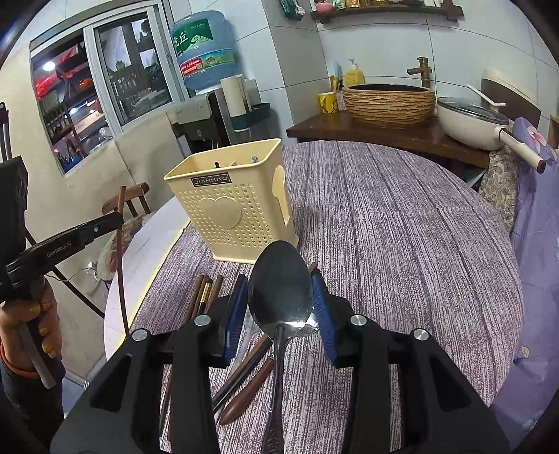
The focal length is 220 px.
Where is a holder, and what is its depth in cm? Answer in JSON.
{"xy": [232, 206], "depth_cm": 23.6}
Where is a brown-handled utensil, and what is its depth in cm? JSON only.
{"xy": [246, 394], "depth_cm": 16.2}
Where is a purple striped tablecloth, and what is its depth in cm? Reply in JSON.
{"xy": [401, 251], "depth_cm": 25.8}
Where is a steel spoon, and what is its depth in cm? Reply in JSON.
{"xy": [281, 290], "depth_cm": 12.0}
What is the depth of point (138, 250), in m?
0.399
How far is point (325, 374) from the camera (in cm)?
17.0
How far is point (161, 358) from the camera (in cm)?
5.9
